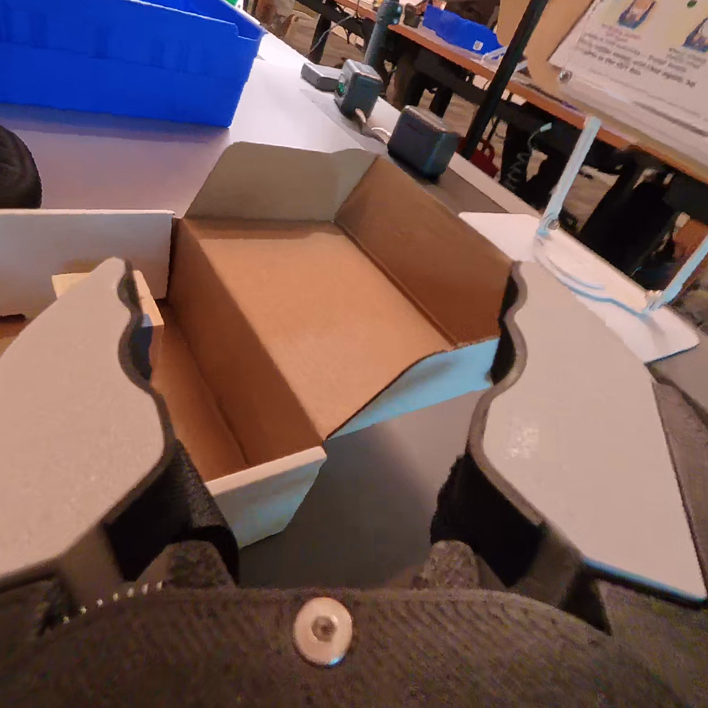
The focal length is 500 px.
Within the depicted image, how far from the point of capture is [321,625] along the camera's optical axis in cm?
5.7

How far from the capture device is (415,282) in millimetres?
275

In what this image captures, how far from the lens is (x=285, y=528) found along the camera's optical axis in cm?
21.3

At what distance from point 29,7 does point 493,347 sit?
404 millimetres

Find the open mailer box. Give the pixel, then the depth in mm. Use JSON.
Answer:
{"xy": [307, 310], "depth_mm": 234}

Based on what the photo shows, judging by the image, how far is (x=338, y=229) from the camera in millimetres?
304

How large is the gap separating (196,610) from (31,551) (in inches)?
0.95

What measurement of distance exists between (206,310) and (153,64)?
0.305 metres

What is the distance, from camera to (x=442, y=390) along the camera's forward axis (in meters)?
0.210

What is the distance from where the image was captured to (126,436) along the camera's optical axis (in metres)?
0.075

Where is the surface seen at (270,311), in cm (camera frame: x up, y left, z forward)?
(2.1, 3.8, 22.2)

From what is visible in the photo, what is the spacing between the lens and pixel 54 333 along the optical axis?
0.091m

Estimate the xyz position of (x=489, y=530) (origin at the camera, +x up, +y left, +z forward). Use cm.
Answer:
(-2.4, -1.9, 7.7)

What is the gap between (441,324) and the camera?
0.264 meters
